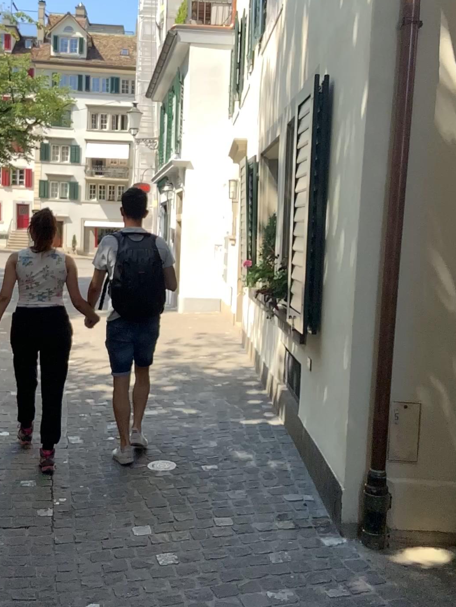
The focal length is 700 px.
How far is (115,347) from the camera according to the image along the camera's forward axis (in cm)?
455

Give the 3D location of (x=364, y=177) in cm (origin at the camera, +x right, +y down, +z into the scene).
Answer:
(66, -61, 341)

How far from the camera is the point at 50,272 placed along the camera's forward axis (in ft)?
14.6

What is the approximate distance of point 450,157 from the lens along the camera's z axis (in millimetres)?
3326

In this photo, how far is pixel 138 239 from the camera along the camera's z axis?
4.40 m

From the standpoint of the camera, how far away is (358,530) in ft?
11.5

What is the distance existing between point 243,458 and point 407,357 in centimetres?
161

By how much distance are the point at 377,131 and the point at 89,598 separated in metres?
2.42

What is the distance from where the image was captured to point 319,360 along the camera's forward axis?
4127 mm

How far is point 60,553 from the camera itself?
3.27m

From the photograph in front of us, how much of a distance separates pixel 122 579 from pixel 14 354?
1987 millimetres

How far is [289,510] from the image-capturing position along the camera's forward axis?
12.5 feet

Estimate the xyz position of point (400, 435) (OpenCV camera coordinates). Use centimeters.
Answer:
(85, 65, 349)

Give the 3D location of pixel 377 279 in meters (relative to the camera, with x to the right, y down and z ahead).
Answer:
(0.72, -0.12, 3.38)

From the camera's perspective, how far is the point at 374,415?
11.2 ft
